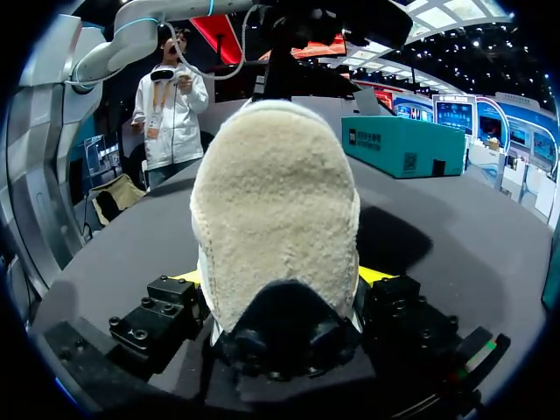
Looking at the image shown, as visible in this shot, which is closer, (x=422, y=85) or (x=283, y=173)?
(x=283, y=173)

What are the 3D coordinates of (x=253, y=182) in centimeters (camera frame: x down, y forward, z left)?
(-0.7, 6.5, 1.1)

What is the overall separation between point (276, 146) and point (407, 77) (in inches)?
276.47

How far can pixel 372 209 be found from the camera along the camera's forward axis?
0.806ft

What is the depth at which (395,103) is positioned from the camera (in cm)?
446.1

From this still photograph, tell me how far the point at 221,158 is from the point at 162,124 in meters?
1.153

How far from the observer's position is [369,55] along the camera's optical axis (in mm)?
3896

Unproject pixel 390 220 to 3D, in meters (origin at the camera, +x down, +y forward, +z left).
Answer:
(0.025, 0.214, -0.140)

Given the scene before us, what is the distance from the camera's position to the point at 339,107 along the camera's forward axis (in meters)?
2.324

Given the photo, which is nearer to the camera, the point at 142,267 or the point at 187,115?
the point at 142,267

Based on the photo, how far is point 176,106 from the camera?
877mm

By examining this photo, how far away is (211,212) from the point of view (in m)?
0.066

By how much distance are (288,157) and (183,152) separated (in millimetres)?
1111

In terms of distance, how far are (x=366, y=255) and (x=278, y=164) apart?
0.468 feet

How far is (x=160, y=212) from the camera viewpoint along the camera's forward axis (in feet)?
0.933

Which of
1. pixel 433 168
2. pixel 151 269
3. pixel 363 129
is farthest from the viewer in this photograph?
pixel 363 129

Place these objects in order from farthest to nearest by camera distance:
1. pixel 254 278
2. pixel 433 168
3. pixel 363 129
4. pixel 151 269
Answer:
1. pixel 363 129
2. pixel 433 168
3. pixel 151 269
4. pixel 254 278

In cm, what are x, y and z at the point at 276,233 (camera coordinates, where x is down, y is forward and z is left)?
(1.1, 6.4, 0.3)

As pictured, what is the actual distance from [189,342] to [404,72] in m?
7.123

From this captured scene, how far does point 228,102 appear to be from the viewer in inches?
87.24

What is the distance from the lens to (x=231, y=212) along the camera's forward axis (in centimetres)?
6.5

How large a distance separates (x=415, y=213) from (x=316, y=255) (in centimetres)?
23.6

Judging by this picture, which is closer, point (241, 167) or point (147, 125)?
point (241, 167)
